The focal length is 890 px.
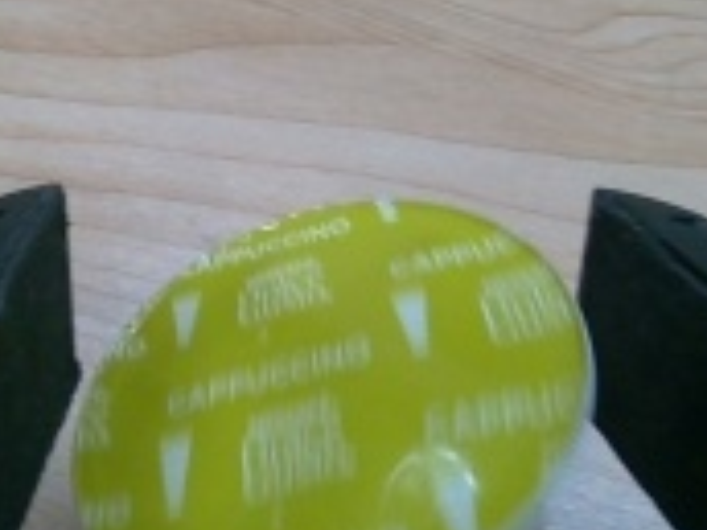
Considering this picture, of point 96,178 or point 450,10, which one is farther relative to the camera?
point 450,10

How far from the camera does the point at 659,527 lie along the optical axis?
122 mm

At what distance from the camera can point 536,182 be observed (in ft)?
0.51

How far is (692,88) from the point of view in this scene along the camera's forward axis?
0.562 ft

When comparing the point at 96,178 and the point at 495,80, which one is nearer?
the point at 96,178

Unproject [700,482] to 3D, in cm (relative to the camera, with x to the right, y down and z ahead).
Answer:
(3.0, 1.9, 8.3)

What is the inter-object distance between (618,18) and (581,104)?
26 millimetres

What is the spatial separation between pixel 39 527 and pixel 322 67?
0.09 m

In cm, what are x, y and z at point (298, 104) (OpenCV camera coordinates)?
(-1.0, -2.9, 15.8)

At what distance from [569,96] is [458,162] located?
28 mm

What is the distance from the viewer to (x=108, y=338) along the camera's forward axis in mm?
128

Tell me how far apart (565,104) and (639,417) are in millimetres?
86

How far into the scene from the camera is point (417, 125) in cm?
15.9

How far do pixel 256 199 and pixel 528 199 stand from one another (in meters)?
0.04

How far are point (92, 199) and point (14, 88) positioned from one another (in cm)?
3.0

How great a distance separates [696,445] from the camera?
83 millimetres

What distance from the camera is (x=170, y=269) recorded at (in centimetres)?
13.6

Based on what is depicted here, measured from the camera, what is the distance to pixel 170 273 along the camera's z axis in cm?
13.6

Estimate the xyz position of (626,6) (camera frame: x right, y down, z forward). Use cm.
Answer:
(5.4, -5.2, 18.2)

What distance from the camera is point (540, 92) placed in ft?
0.55
